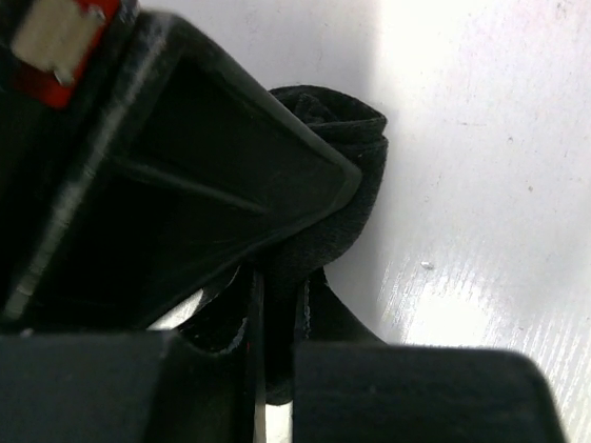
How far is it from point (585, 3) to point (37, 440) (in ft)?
0.585

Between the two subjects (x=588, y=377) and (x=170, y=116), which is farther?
(x=588, y=377)

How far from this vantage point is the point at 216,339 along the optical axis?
0.074m

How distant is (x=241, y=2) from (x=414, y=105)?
0.248 ft

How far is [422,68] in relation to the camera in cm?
14.4

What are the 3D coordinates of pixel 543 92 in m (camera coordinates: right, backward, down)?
(0.085, -0.138, -0.045)

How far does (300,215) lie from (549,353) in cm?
10.8

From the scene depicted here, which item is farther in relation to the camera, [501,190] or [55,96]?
[501,190]

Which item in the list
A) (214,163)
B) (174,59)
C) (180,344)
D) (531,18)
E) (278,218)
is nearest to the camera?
(180,344)

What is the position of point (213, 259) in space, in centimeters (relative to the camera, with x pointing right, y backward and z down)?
(-1.9, -9.9, 0.9)

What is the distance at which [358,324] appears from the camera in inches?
3.33

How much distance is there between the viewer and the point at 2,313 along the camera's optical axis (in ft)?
0.215

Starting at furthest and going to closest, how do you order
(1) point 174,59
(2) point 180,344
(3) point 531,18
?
(3) point 531,18 → (1) point 174,59 → (2) point 180,344

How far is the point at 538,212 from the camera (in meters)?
0.142

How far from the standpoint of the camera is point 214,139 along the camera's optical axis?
0.084 m

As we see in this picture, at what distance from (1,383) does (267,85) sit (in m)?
0.139

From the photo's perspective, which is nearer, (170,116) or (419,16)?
(170,116)

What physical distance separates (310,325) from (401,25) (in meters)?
0.115

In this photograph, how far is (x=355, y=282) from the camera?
156 mm

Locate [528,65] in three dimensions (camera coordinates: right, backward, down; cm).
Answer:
(8.0, -13.8, -5.4)

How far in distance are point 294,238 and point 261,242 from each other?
1.5 cm

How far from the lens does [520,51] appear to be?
138 mm

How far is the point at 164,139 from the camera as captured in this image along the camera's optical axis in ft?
0.252
